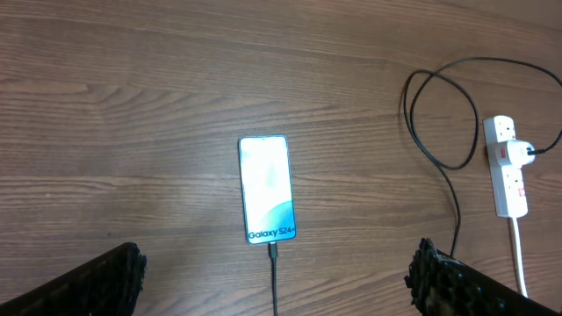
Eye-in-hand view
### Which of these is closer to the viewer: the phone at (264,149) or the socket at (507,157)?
The phone is the nearer one.

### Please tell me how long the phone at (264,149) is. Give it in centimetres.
15.7 centimetres or so.

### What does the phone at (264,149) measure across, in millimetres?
Around 74 millimetres across.

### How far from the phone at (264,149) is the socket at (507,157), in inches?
The distance is about 18.6 inches.

